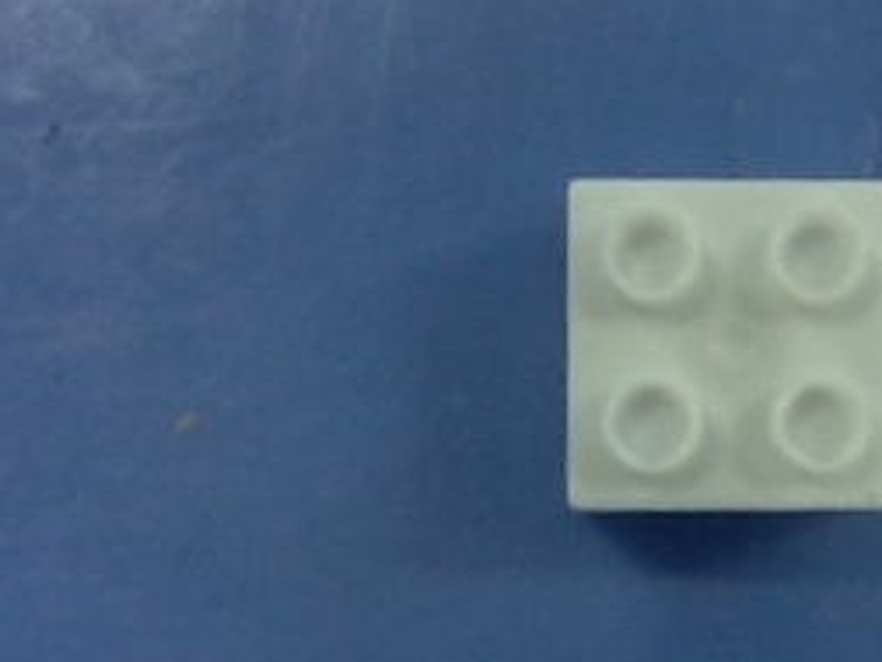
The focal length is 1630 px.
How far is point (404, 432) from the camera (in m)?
0.17
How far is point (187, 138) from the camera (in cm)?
17.5
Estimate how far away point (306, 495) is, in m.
0.17
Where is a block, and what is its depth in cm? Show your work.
Location: (729, 338)
Edge pixels: (733, 183), (733, 509)
Size in pixels = 509 − 183 = 326 px
Real size ≈ 3.1 cm
Depth = focal length × real size / size in pixels = 1630 × 3.1 / 326 = 15.5 cm
